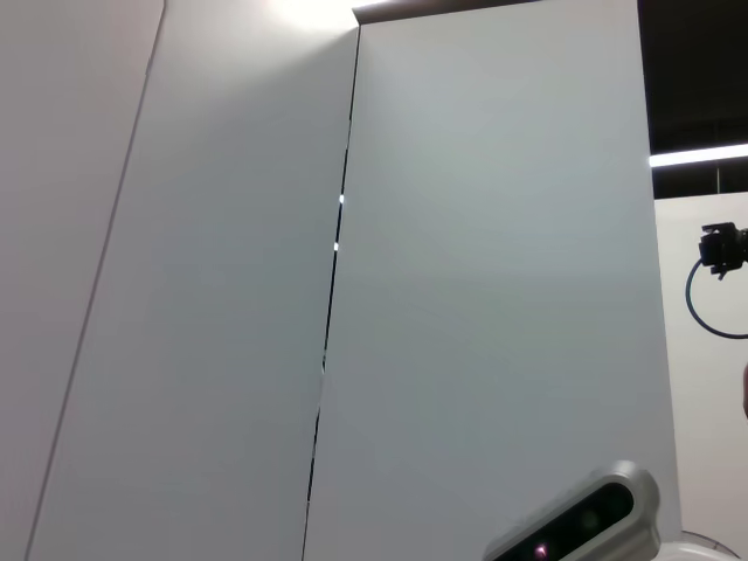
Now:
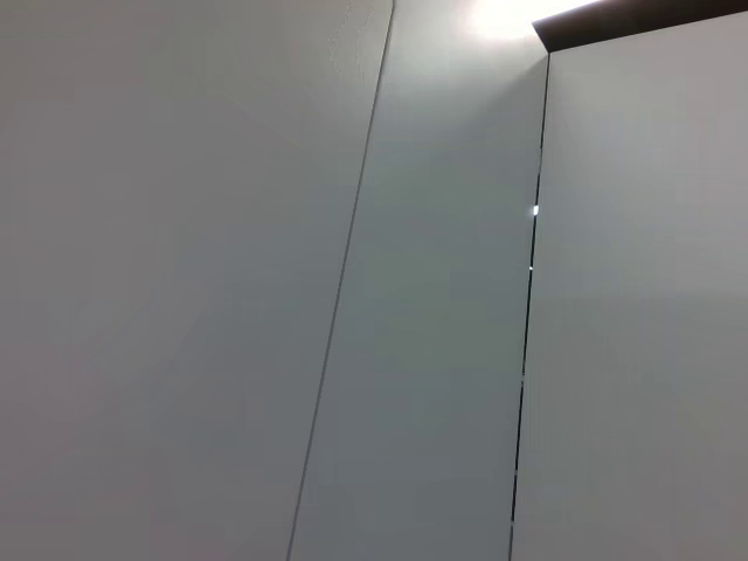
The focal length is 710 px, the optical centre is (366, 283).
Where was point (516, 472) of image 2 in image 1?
[313, 460]
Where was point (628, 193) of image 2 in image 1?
[432, 173]
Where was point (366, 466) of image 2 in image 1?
[131, 464]
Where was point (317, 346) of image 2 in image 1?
[67, 322]
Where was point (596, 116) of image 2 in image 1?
[405, 93]
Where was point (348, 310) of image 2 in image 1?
[113, 280]
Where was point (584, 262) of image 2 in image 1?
[389, 241]
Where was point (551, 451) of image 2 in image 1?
[349, 436]
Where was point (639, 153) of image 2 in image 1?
[444, 133]
